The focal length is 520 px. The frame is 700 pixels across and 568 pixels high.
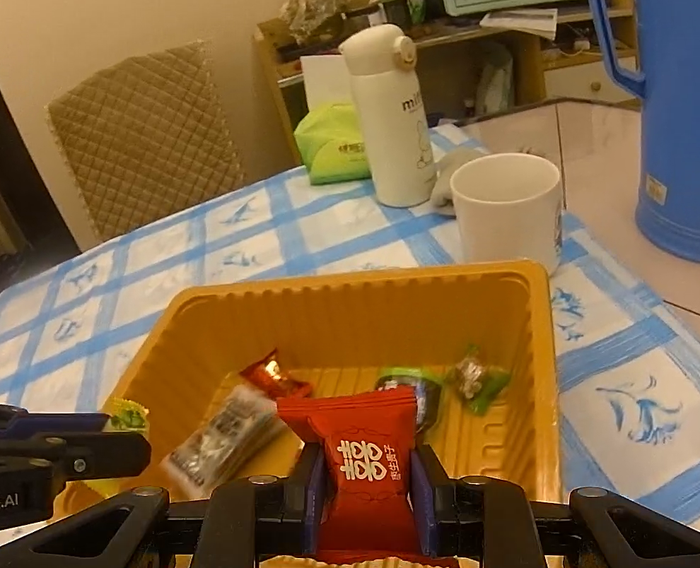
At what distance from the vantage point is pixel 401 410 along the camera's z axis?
0.134m

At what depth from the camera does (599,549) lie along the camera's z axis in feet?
0.213

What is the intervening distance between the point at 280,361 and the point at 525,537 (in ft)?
1.096

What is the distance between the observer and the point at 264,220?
0.619 meters

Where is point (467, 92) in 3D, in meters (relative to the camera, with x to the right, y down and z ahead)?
(0.336, -0.563, 1.444)

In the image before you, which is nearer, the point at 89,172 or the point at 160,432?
the point at 160,432

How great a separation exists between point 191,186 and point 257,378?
1027 mm

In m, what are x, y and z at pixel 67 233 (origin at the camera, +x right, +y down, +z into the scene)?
(-1.800, -0.353, 3.030)

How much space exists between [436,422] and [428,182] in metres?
0.301

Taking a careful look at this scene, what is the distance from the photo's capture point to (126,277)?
608 millimetres

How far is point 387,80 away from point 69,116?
100.5 cm

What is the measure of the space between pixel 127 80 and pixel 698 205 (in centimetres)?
121.8

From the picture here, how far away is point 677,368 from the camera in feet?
0.978

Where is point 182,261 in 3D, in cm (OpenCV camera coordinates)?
(-19.4, -2.8, 59.5)

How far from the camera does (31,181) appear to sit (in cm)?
283.1

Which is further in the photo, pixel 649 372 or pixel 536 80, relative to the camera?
pixel 536 80

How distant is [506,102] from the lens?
4.072ft

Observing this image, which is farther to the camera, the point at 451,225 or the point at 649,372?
the point at 451,225

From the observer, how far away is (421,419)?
0.308 metres

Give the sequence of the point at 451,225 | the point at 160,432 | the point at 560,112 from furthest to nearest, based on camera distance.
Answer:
the point at 560,112 > the point at 451,225 > the point at 160,432

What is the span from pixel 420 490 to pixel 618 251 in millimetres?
386

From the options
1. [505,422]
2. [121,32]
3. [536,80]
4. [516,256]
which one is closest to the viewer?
[505,422]

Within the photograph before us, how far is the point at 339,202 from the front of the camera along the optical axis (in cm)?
60.4
